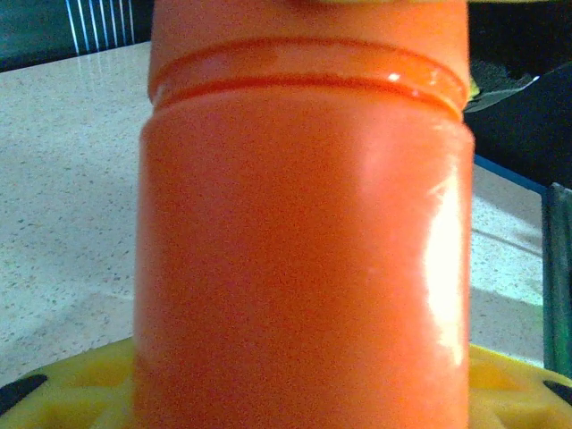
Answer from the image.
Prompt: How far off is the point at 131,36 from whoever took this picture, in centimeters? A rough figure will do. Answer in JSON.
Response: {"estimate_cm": 62}

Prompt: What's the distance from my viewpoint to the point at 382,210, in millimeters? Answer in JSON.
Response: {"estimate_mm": 46}

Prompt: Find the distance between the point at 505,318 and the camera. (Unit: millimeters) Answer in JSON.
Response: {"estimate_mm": 339}

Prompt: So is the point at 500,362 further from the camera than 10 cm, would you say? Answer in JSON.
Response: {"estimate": false}

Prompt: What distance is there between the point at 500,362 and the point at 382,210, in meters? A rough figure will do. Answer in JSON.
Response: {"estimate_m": 0.04}

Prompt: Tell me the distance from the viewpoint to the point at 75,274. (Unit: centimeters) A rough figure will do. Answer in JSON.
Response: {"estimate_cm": 28}

